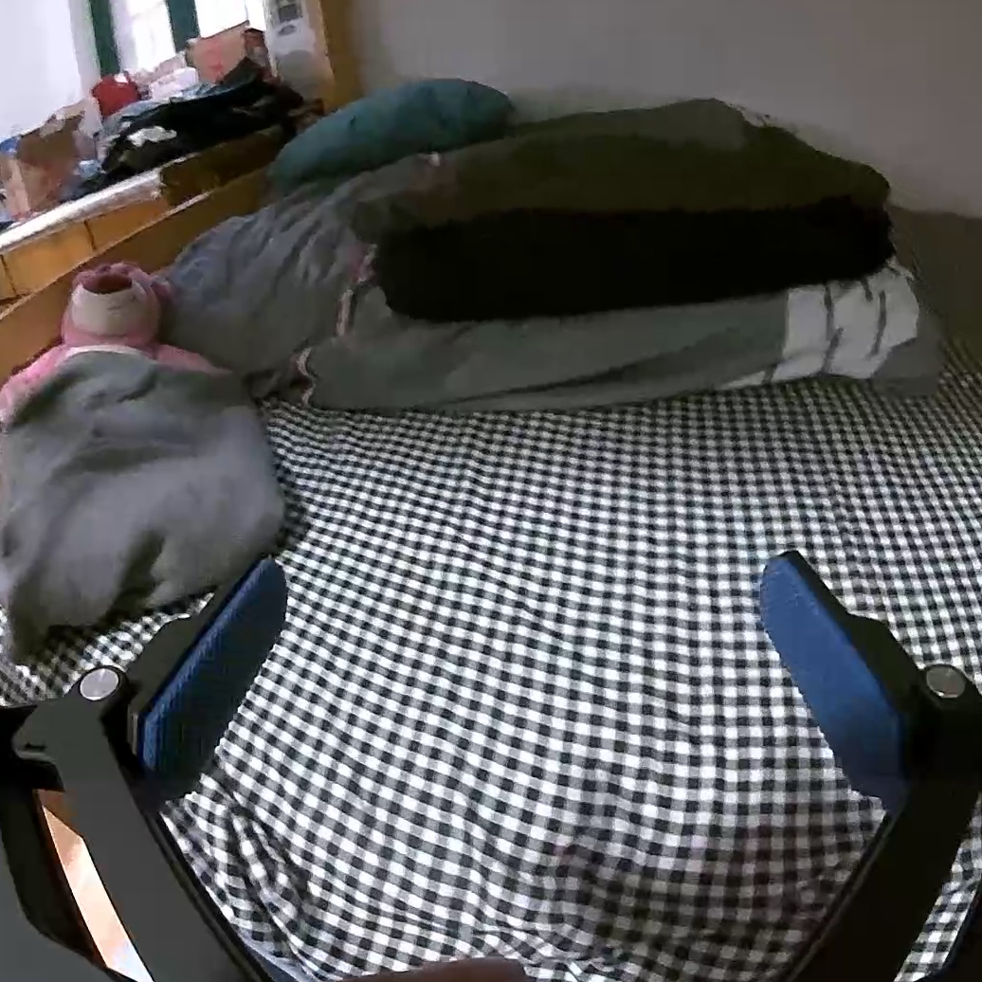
<question>Tell me the width of the black garment at <503, 265> in the real world.</question>
<answer>A gripper closing on the black garment at <503, 265> needs an opening of about 0.105 m.</answer>
<question>Measure the straight-line distance from the black-and-white checked bedsheet at <524, 727> to the black garment at <503, 265>.</question>
<answer>In the real scene, the black-and-white checked bedsheet at <524, 727> and the black garment at <503, 265> are separated by 0.476 m, point to point.</answer>
<question>Where along the depth axis is the black-and-white checked bedsheet at <524, 727>, counting from the camera?</question>
<answer>From where the picture was taken, the black-and-white checked bedsheet at <524, 727> is about 0.322 m away.</answer>
<question>How far away from the viewer does the black garment at <503, 265> sit?</question>
<answer>Along the camera's viewing axis, the black garment at <503, 265> is 0.639 m out.</answer>
